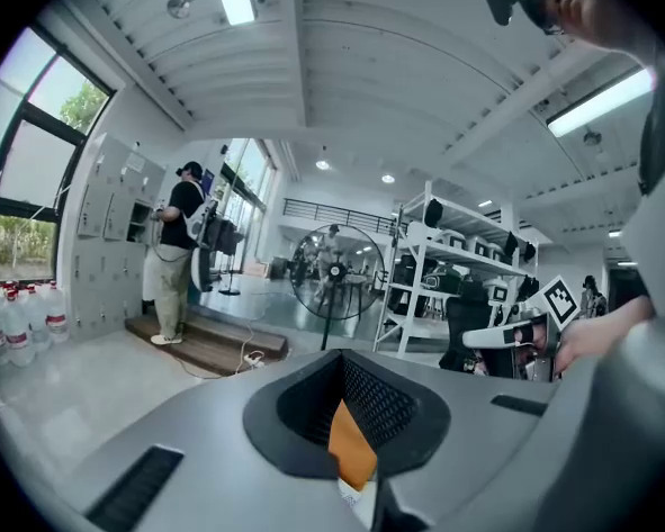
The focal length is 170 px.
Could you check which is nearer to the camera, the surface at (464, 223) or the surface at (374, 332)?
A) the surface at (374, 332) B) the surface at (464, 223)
B
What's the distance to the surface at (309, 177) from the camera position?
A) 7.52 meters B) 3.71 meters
A
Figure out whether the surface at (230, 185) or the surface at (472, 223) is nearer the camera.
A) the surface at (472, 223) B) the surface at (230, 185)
A
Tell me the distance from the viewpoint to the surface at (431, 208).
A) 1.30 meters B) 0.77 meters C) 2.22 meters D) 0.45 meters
A
